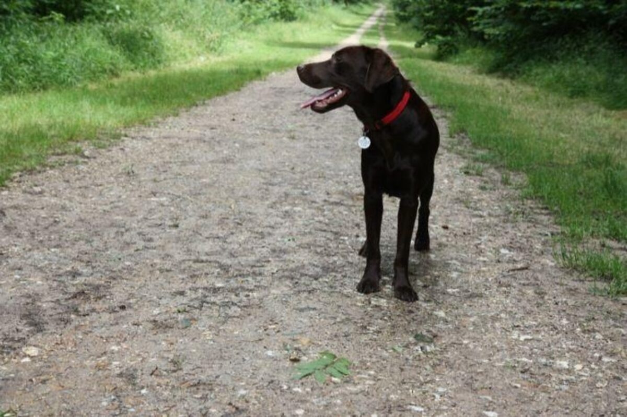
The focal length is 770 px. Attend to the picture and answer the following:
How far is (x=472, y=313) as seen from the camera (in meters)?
4.29

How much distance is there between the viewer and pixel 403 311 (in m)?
4.27

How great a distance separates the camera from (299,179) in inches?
295

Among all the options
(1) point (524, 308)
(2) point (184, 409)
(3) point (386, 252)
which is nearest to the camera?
(2) point (184, 409)

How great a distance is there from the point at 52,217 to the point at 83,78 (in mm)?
7899

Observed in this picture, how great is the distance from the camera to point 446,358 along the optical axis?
3670 millimetres

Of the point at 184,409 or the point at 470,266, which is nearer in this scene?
the point at 184,409

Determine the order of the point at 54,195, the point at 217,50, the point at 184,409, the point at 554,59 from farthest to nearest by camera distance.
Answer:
the point at 217,50
the point at 554,59
the point at 54,195
the point at 184,409

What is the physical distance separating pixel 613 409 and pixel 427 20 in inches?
892

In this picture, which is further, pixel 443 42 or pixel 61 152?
pixel 443 42

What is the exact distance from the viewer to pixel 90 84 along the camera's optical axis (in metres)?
13.1

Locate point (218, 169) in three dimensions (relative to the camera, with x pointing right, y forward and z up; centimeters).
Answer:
(-97, 780, 40)

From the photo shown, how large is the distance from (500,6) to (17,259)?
1395 centimetres

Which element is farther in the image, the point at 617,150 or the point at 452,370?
the point at 617,150

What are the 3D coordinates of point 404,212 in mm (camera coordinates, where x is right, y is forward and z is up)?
(520, 4395, -21)

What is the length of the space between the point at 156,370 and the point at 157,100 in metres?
8.79

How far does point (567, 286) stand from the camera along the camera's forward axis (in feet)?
15.7

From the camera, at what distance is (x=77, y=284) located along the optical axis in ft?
14.5

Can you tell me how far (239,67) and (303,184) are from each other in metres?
11.3

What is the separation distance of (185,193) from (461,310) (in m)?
3.20

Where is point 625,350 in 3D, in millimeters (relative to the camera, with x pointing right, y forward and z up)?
(1557, 3822, -711)

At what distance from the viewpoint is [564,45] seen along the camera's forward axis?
53.5 ft

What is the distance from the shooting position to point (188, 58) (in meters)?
18.8
